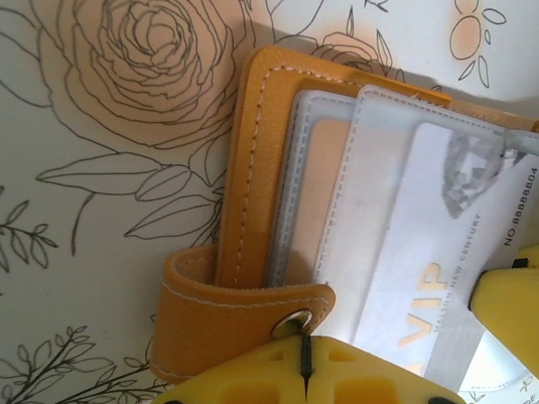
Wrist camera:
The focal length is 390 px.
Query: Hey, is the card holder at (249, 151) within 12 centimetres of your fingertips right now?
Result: Yes.
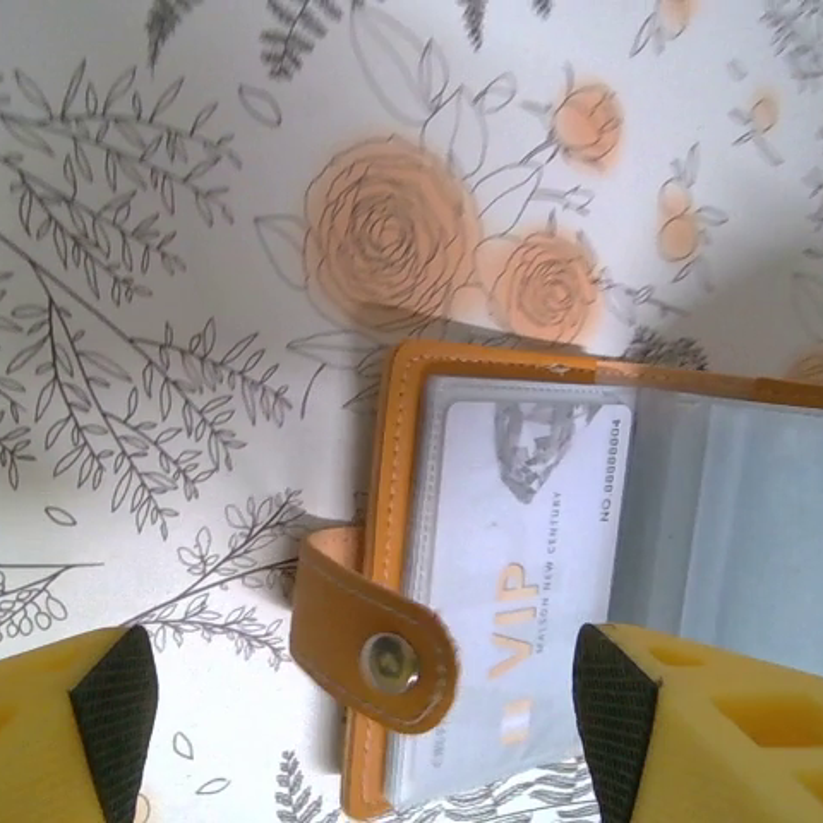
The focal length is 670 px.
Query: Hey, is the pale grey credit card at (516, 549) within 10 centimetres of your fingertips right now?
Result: Yes.
